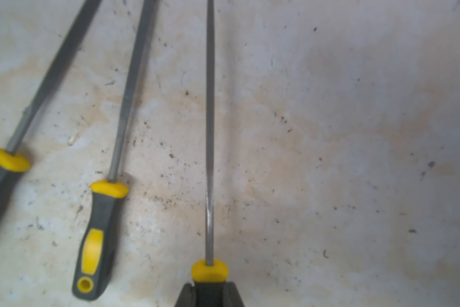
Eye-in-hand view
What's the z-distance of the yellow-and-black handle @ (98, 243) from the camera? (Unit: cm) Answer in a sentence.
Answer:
The distance between the lens and the yellow-and-black handle @ (98, 243) is 9.4 cm.
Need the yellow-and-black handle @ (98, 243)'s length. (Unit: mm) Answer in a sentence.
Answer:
The longest measurement of the yellow-and-black handle @ (98, 243) is around 57 mm.
